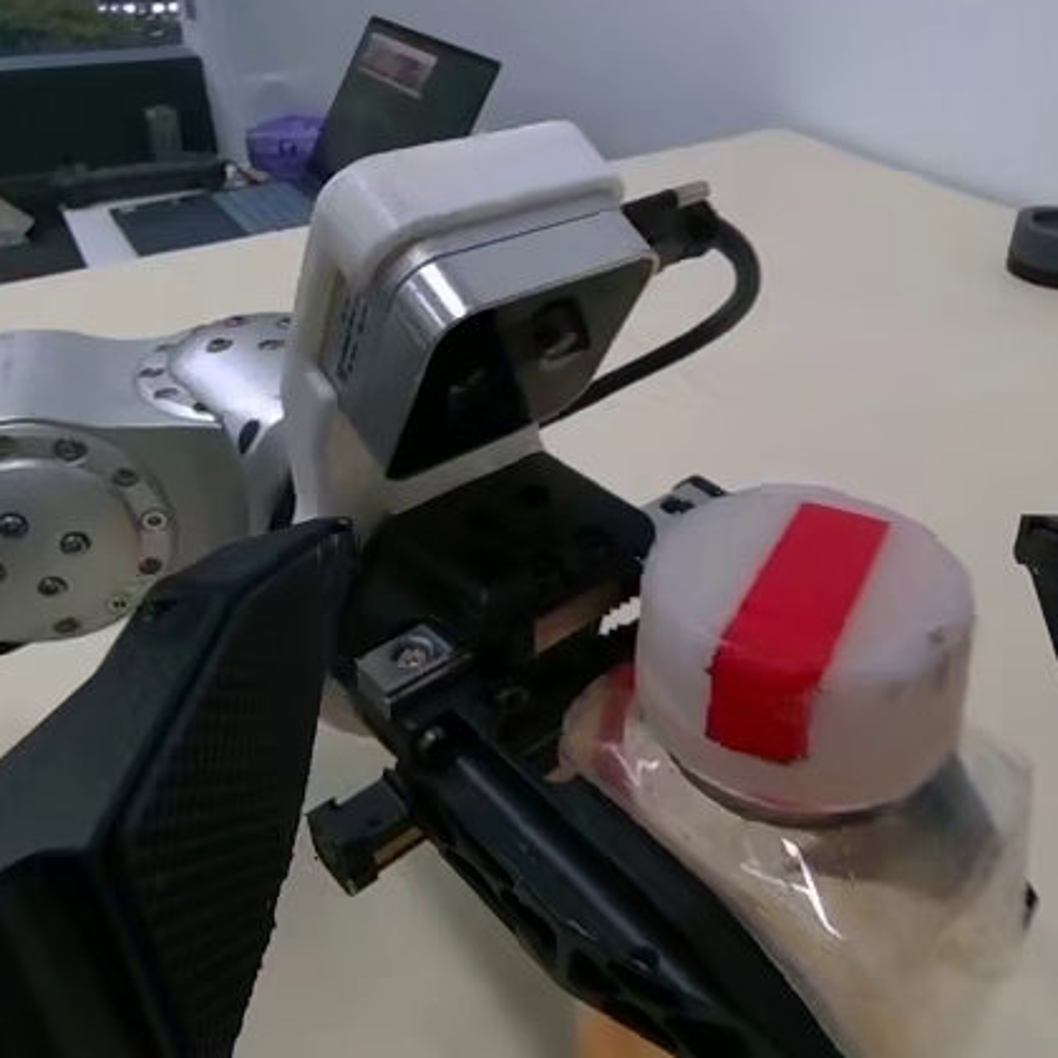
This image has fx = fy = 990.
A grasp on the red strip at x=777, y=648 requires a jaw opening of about 1 cm.
